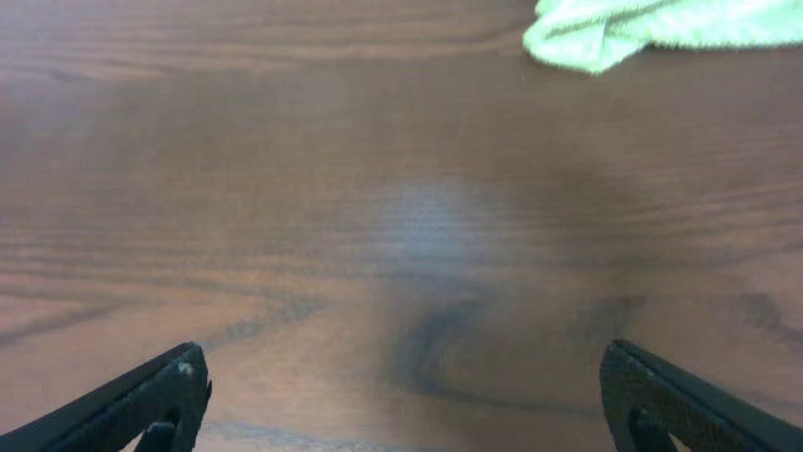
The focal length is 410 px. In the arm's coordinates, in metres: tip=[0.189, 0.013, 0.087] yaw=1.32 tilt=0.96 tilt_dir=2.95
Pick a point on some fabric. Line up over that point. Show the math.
Fabric: at (586, 33)
Going straight down, the gripper lands at: (417, 416)
Error right in the image ~ 0.114 m
Error up in the image ~ 0.218 m
Image right, in the arm's axes = (cos(yaw), sin(yaw)) = (cos(1.32), sin(1.32)) = (0.248, 0.969)
Image up, in the arm's axes = (-sin(yaw), cos(yaw)) = (-0.969, 0.248)
Move = error right * image right + error up * image up = 0.114 * (0.248, 0.969) + 0.218 * (-0.969, 0.248) = (-0.183, 0.165) m
Goal = tip + move = (0.189, 0.013) + (-0.183, 0.165) = (0.006, 0.178) m
Length of the move = sqrt((-0.183)**2 + 0.165**2) = 0.246 m
Lined up to begin with (within 0.02 m)? 0.246 >= 0.02, so no
